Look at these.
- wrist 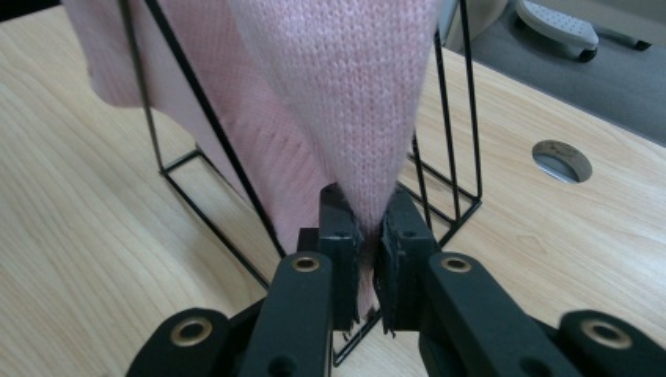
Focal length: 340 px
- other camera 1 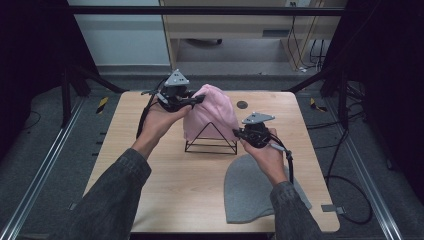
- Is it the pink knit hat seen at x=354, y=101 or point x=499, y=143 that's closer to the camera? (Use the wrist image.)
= pink knit hat seen at x=354, y=101
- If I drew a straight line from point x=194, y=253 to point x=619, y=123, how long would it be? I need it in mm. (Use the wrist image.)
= 1540
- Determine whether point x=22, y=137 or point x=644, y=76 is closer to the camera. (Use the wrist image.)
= point x=22, y=137
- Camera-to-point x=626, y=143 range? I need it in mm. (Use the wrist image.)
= 311
